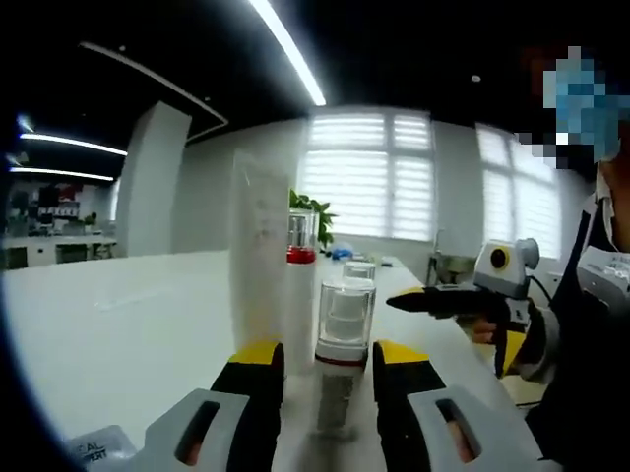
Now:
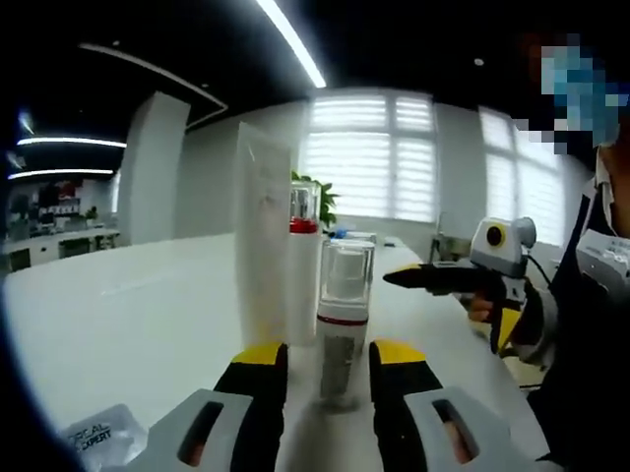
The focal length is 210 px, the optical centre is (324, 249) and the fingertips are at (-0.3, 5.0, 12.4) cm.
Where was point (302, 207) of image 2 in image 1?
[300, 235]
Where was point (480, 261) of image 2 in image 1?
[484, 283]
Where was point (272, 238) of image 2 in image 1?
[268, 263]
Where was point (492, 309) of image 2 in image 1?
[496, 330]
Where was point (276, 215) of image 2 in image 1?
[272, 245]
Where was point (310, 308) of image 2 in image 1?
[307, 337]
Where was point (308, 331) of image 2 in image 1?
[305, 360]
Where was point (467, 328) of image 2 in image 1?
[469, 351]
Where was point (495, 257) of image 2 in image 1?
[499, 279]
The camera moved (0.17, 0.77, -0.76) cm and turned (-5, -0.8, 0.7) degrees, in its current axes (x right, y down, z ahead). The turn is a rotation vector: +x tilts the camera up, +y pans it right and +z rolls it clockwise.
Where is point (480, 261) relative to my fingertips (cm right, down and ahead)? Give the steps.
Same point in image 1: (484, 283)
Lens distortion: too large to triangulate
Depth ≈ 21.3 cm
Right of the camera ≈ 20.0 cm
Down from the camera ≈ 1.5 cm
From the fingertips = (right, down, depth) - fingertips = (20.0, 1.5, 21.3) - (-0.3, 5.0, 12.4) = (20.3, -3.5, 8.9) cm
Between the fingers? no
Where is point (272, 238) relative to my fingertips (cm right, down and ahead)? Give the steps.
Same point in image 1: (268, 263)
Lens distortion: too large to triangulate
Depth ≈ 13.0 cm
Right of the camera = (x - centre x) × depth / focal length = (272 - 324) × 13.0 / 210 = -3.2 cm
Down from the camera = (y - centre y) × depth / focal length = (238 - 249) × 13.0 / 210 = -0.7 cm
From the fingertips = (right, down, depth) - fingertips = (-3.2, -0.7, 13.0) - (-0.3, 5.0, 12.4) = (-2.9, -5.7, 0.6) cm
Between the fingers? no
